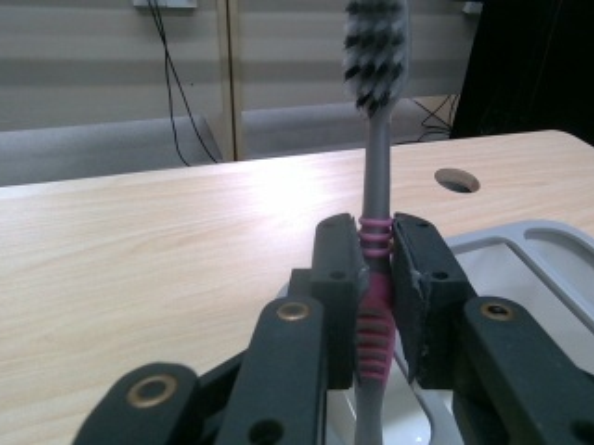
Say the depth of the upright toothbrush located at <375, 199>. Spell it out.

Four inches.

Work out whether the surface at <97, 164> or the surface at <520, 52> is the more distant one.

The surface at <97, 164>.

Give me the range from the camera to the surface at <56, 392>. Spell it out.

Nine inches.

Check the photo: how much farther is the surface at <177, 19> than the surface at <160, 204>? Spell it out.

Thirty-four inches.

What's the camera depth reading for the surface at <535, 65>? Spell it out.

Forty-three inches.

Depth to the surface at <19, 54>, please. Spell it out.

Forty-six inches.

If you stretched a string from the surface at <97, 164> straight to the surface at <56, 392>, how long would it be? Spell it out.

Fifty-six inches.

